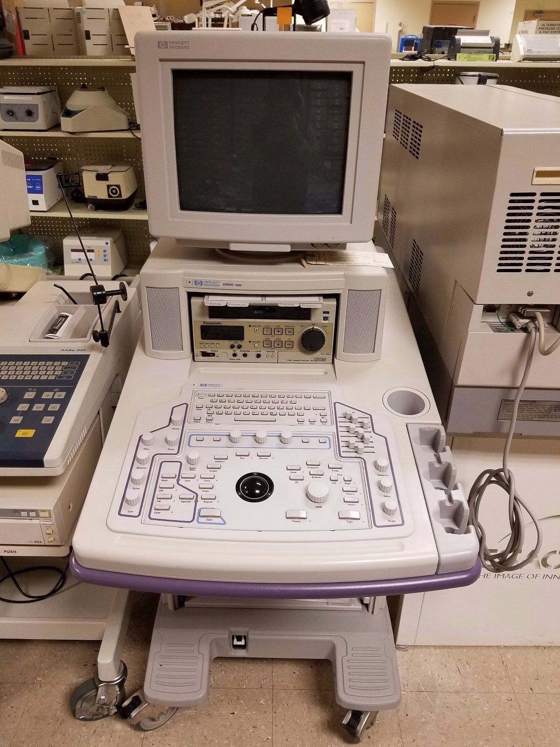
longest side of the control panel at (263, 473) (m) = 0.4
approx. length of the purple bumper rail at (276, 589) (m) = 0.6
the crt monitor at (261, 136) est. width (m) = 0.4
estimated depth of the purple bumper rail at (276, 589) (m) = 1.1
